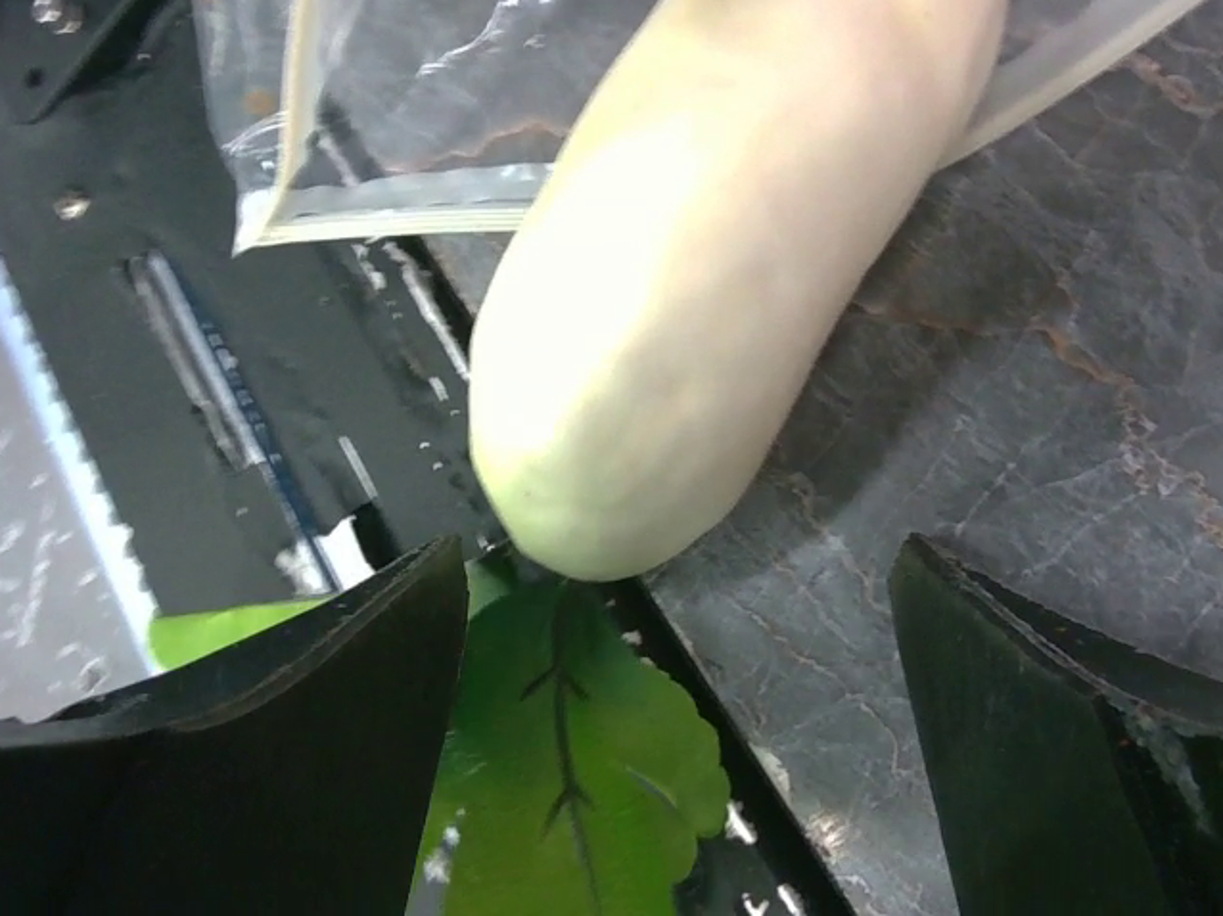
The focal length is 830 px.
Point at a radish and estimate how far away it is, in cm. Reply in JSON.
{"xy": [767, 129], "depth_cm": 11.0}
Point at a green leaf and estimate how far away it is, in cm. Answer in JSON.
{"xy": [581, 773], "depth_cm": 15.9}
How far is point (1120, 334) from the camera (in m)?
0.14
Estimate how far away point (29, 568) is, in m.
0.24
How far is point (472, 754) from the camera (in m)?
0.16
